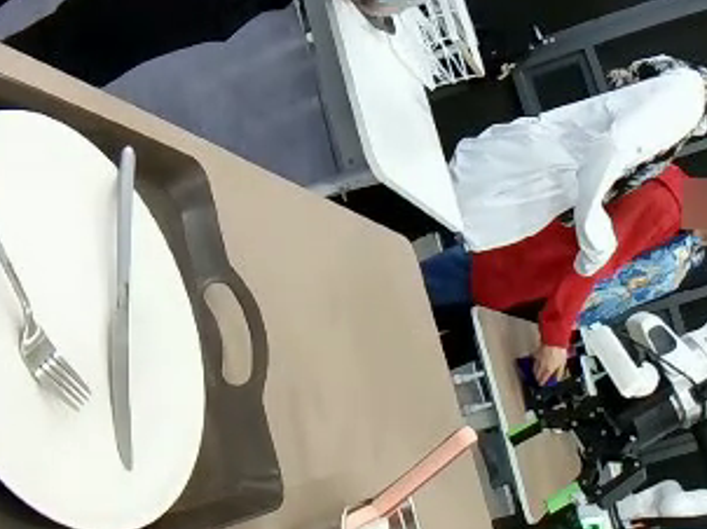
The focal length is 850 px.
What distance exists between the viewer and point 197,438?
55.7 centimetres

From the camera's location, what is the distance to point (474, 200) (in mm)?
2035

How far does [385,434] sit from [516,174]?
118.6cm

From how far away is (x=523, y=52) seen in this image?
16.507 ft

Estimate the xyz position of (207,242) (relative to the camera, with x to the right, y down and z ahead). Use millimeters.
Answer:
(-117, -18, 672)

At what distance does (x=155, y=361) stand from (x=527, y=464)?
1.805m

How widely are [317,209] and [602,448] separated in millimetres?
419

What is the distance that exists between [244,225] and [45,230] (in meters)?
0.310

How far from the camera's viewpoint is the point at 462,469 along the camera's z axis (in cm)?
118.3

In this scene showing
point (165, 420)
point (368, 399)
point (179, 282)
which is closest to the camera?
point (165, 420)

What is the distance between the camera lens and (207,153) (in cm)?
75.9

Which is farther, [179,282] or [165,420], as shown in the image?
[179,282]

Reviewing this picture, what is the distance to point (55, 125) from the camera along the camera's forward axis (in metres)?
0.515

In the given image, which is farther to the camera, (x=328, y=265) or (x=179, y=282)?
(x=328, y=265)

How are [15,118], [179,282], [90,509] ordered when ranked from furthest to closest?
[179,282] → [15,118] → [90,509]

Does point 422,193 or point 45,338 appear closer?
point 45,338

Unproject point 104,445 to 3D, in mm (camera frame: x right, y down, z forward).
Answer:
(-148, 104, 478)

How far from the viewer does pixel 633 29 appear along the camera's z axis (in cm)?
486.7

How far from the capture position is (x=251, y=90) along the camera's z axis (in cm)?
302.9

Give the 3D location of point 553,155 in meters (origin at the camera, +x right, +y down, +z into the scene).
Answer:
(0.474, -0.264, 1.987)

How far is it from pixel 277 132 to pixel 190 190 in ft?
8.255

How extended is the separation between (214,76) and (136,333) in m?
2.344

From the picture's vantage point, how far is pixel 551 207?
2013 mm
